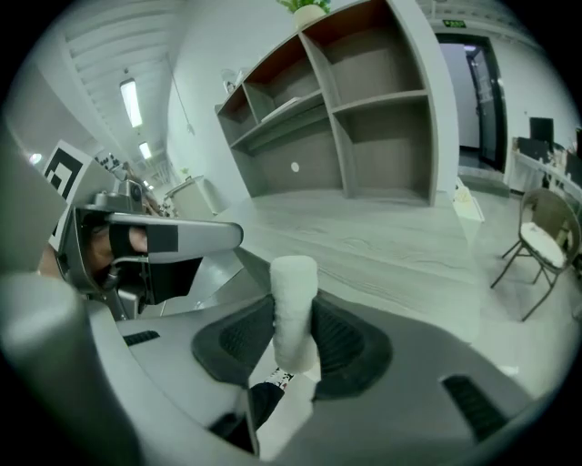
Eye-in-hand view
camera to the desk @ (383, 227) distance pls
Tell me briefly. Answer: About 25.6 cm.
camera to the point at (400, 188) distance pls
Tell me briefly. Answer: About 37.1 cm.
camera to the point at (401, 160) distance pls
Tell me briefly. Answer: About 33.2 cm.
camera to the point at (185, 221) distance pls
Tell me briefly. Answer: About 8.1 cm.
camera to the point at (233, 163) distance pls
Tell me briefly. Answer: About 96.3 cm.
camera to the point at (308, 349) distance pls
Tell me briefly. Answer: About 9.6 cm.
how far the point at (400, 188) from the point at (401, 160)
Tell me briefly. Answer: Around 9.1 cm, point to point.
